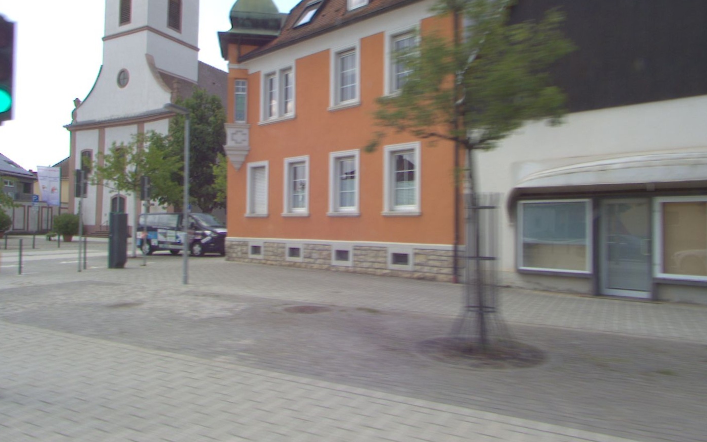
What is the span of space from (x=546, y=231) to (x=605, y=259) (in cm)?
132

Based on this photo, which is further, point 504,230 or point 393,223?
point 393,223

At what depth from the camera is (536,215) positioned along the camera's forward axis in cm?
1202

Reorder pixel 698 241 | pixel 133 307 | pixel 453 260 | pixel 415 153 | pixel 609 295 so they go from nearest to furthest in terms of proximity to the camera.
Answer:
1. pixel 133 307
2. pixel 698 241
3. pixel 609 295
4. pixel 453 260
5. pixel 415 153

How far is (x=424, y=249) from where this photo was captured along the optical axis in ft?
46.0

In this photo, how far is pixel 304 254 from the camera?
55.8 ft

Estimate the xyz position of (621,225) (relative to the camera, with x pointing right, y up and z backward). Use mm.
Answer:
(5855, -82, -11352)

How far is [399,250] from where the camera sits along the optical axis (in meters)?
14.5

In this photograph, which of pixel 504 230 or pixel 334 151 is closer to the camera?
pixel 504 230

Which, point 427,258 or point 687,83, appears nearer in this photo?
point 687,83

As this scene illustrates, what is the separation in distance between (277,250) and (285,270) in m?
1.77

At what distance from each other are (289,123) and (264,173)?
222 centimetres

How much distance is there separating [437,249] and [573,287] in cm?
351

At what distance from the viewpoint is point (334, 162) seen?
16352 millimetres

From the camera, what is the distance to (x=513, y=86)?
554 centimetres

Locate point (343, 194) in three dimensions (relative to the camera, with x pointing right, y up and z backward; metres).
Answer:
(-0.33, 0.82, -16.38)

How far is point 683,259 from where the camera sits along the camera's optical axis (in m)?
10.3

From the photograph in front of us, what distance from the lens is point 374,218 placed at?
15192 mm

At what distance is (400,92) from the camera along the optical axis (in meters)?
5.70

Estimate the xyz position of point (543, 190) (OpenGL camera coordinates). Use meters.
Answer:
(4.45, 0.69, -12.07)

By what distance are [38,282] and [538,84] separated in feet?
39.6

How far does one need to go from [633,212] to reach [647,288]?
62.3 inches

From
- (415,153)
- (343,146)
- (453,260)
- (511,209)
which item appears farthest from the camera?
(343,146)
